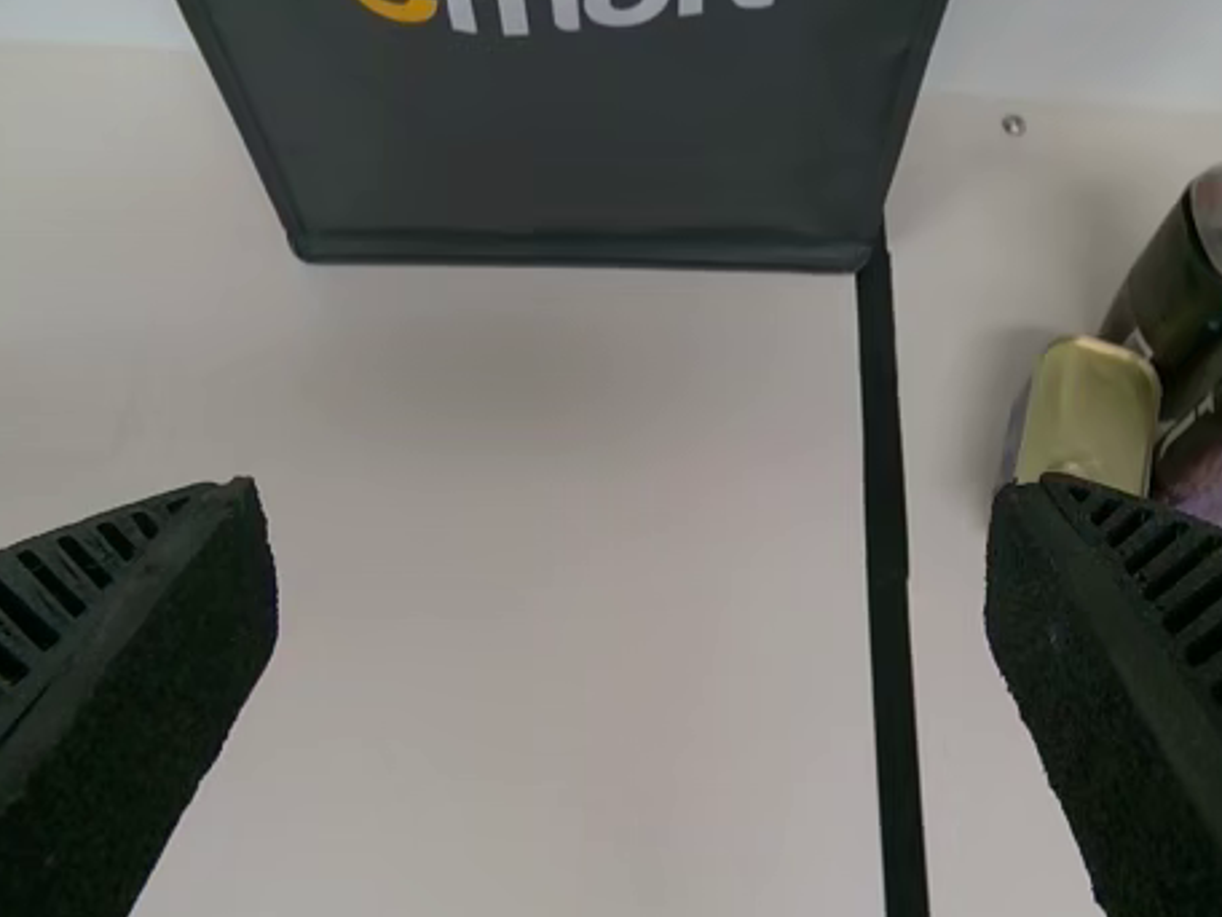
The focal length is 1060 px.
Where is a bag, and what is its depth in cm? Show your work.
Location: (617, 36)
Endpoints: (194, 33), (933, 33)
Apparent size = 933 - 194 = 739 px
Physical size ≈ 27.9 cm
Depth = focal length × physical size / apparent size = 1060 × 27.9 / 739 = 40.0 cm
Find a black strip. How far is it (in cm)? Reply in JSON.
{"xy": [880, 406], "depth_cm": 51.4}
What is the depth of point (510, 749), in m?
0.432
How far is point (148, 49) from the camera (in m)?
0.585
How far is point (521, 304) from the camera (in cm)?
52.7
